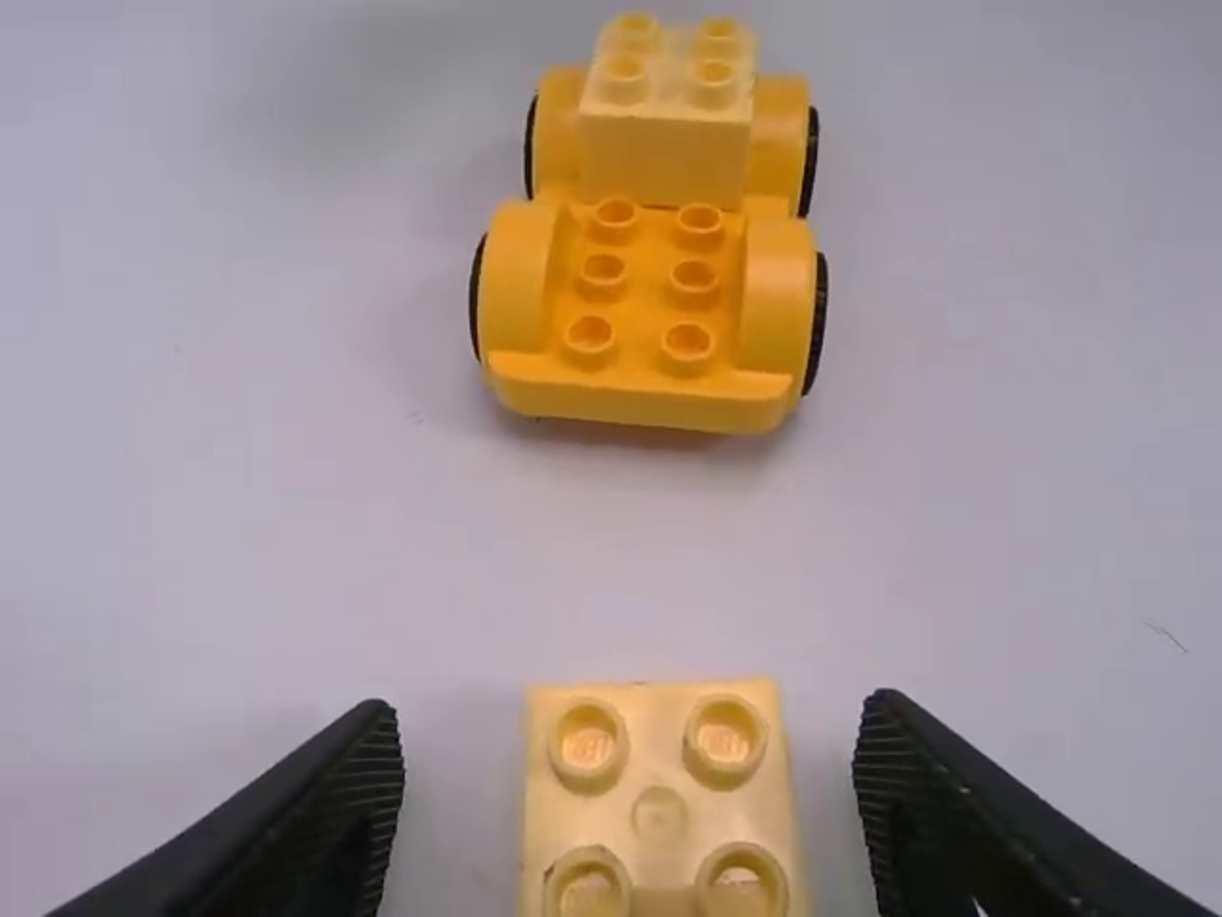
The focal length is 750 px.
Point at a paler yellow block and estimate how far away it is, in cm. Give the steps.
Position in the image: (659, 788)
Edges: (526, 798), (793, 798)
Apparent size = 793 - 526 = 267 px
Real size ≈ 3.0 cm
Distance = focal length · real size / apparent size = 750 · 3.0 / 267 = 8.4 cm
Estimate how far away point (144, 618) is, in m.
0.118
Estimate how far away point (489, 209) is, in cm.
17.7
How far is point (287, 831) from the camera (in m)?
0.065
